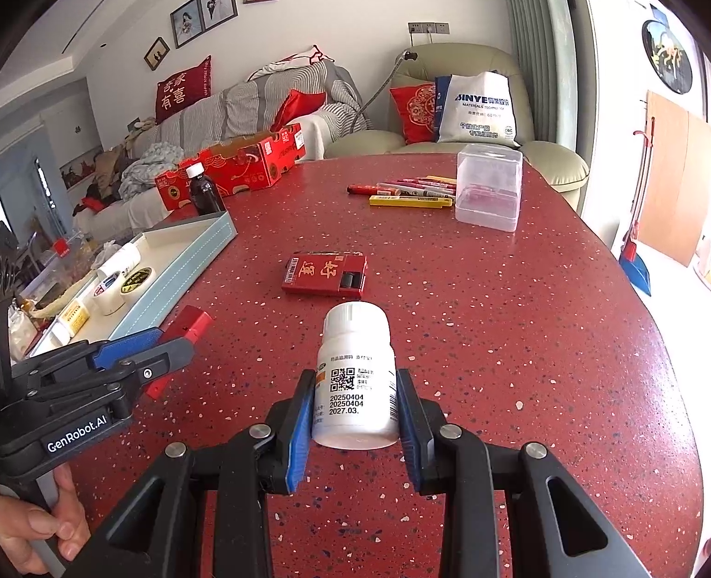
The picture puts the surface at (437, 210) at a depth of 31.9 centimeters.
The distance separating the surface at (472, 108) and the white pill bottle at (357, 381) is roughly 110.2 centimeters.
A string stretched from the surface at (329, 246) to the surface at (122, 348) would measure 20.9 centimeters.
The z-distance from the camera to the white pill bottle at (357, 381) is 9.5 centimeters.
